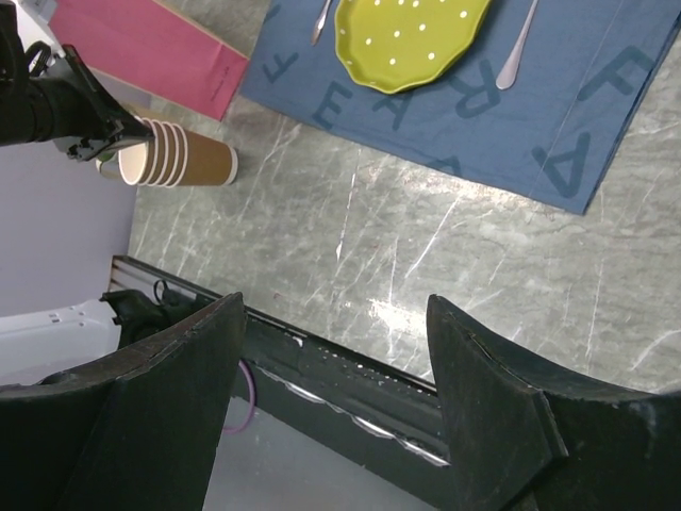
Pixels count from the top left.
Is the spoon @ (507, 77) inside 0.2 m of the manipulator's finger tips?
No
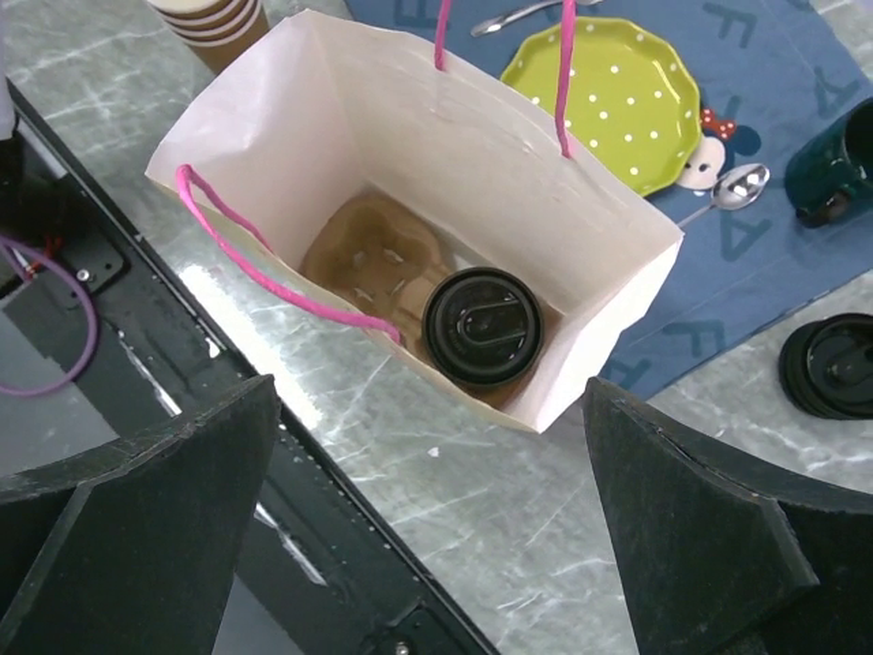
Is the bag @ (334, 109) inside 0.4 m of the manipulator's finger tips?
Yes
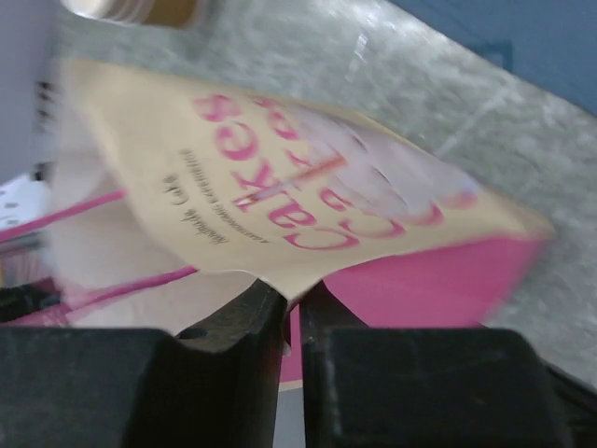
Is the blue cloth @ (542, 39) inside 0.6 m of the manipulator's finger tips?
Yes
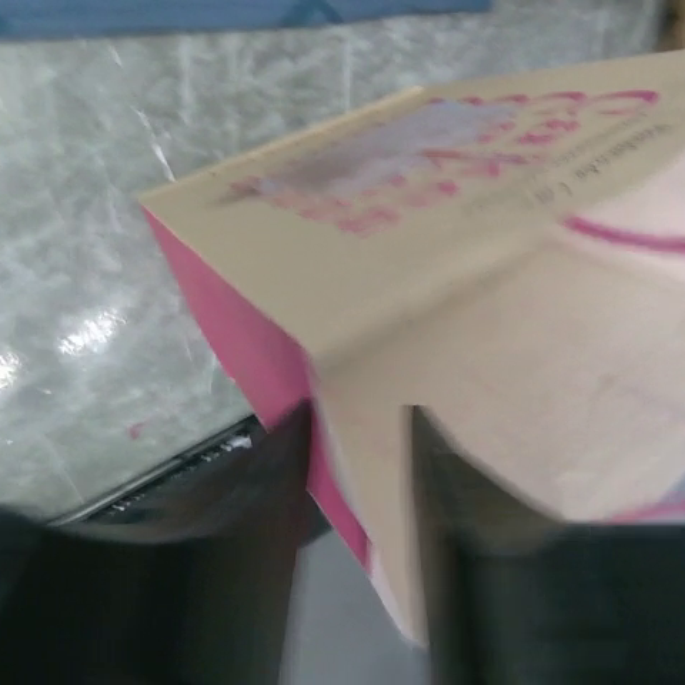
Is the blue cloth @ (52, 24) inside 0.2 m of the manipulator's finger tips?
No
